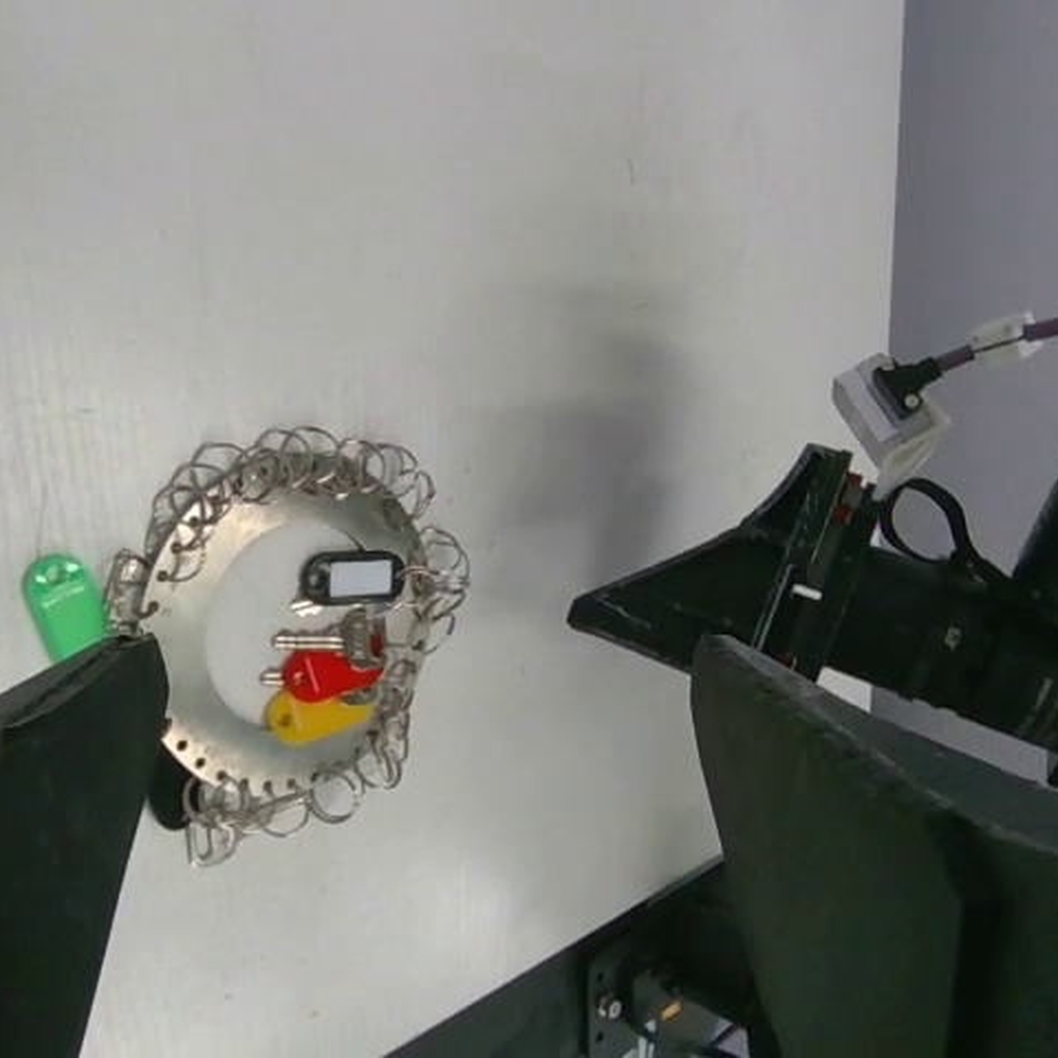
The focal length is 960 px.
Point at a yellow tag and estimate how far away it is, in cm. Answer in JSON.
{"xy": [305, 721], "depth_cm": 39.4}
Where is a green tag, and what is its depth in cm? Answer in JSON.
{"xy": [65, 596], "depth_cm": 33.1}
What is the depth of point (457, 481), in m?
0.44
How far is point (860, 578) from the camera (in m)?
0.37
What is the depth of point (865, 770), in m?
0.09
